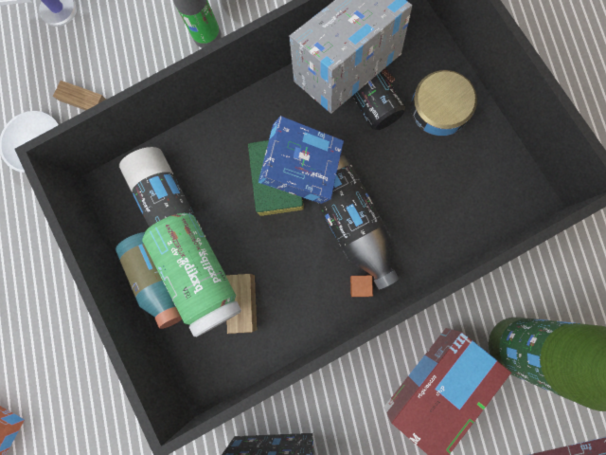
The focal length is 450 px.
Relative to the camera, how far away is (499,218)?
615mm

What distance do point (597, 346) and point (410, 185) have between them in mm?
310

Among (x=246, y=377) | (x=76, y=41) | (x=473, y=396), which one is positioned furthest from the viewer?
(x=76, y=41)

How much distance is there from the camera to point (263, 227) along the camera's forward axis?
0.633 m

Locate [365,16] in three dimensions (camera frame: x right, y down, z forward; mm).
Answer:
(71, -241, 513)

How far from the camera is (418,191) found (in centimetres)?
62.8

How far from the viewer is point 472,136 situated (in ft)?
2.082

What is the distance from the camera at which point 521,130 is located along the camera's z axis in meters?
0.616

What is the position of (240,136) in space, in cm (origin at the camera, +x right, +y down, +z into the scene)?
(-9.2, -13.2, 65.6)

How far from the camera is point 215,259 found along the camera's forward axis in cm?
52.8

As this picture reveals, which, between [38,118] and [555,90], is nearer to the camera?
[555,90]

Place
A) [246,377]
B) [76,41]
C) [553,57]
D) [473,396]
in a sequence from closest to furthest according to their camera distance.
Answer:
[473,396]
[246,377]
[553,57]
[76,41]

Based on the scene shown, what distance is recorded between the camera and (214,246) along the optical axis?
2.077 ft

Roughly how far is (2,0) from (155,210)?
1.054ft

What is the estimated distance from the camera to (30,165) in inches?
21.38

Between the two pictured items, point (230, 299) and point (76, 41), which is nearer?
point (230, 299)

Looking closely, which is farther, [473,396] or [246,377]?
[246,377]

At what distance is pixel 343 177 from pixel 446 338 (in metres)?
0.240

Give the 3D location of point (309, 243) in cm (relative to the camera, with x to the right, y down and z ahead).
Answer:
(0.9, 2.2, 62.6)

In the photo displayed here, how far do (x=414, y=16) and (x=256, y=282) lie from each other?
0.456 m

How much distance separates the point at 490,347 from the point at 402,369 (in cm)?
11.7

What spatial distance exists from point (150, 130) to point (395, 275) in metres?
0.396

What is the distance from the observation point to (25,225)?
658 mm
